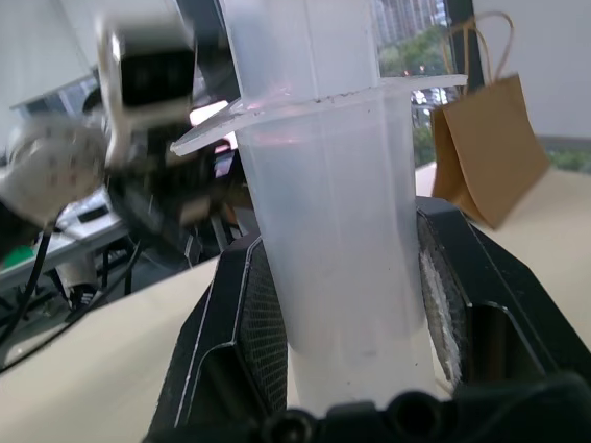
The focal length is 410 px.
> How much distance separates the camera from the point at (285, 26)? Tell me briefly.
About 2.8 inches from the camera.
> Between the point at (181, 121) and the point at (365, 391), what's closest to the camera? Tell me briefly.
The point at (365, 391) is closer.
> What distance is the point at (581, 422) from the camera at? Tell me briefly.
About 2.0 inches.
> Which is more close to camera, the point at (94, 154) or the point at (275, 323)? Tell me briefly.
The point at (275, 323) is the nearer one.
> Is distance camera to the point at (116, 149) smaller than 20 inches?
yes
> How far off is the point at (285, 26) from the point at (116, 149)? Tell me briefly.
Somewhere around 6.7 inches.
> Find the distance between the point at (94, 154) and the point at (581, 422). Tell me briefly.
Somewhere around 11.5 inches.
